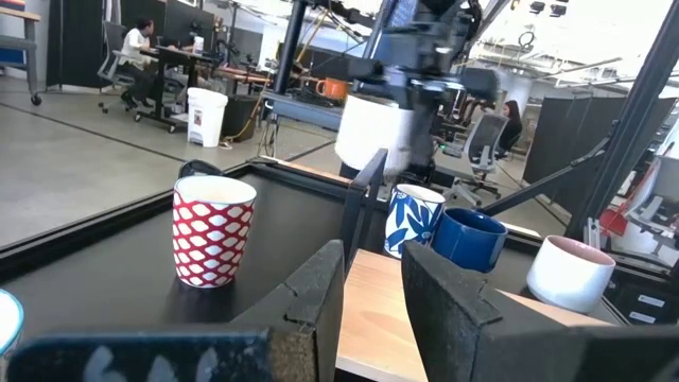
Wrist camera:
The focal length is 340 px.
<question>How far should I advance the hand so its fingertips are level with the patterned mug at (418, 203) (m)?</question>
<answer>0.395 m</answer>
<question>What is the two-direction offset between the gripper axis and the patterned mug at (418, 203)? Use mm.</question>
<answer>105 mm to the right; 138 mm down</answer>
